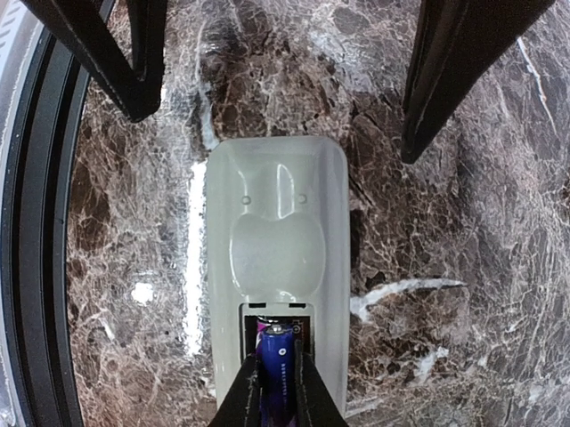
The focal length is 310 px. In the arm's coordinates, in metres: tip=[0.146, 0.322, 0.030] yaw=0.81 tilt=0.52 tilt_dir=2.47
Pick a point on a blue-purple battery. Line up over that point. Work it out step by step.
Blue-purple battery: pixel (278, 342)
Going straight down, the gripper lands at: (280, 348)
Offset right in the picture: about 0.000 m
Offset up in the picture: about 0.013 m
Picture right, in the arm's axes = (cos(yaw), sin(yaw)) = (cos(0.81), sin(0.81)) = (0.689, 0.724)
Picture up, in the arm's axes = (-sin(yaw), cos(yaw)) = (-0.724, 0.689)
Move = offset right * picture right + offset up * picture up = 0.000 * (0.689, 0.724) + 0.013 * (-0.724, 0.689) = (-0.009, 0.009) m
New position = tip + move = (0.146, 0.322) + (-0.009, 0.009) = (0.137, 0.331) m
Length of the move = sqrt((-0.009)^2 + 0.009^2) = 0.013 m
Lined up before the move (within 0.02 m)? 0.013 < 0.02, so yes
